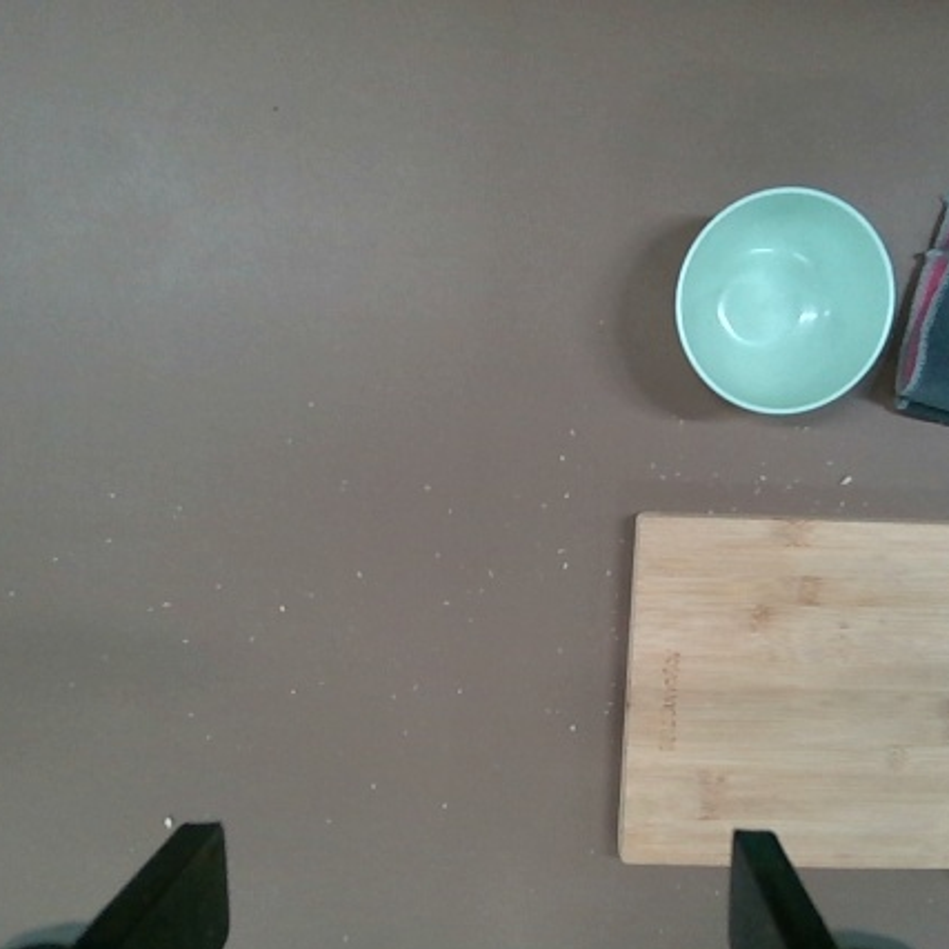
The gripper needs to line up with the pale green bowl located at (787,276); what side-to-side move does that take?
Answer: right 15.5 cm
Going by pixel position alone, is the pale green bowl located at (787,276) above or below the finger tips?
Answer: above
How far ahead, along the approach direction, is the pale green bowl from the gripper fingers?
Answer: 35.3 cm
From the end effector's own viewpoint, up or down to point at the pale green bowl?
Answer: up
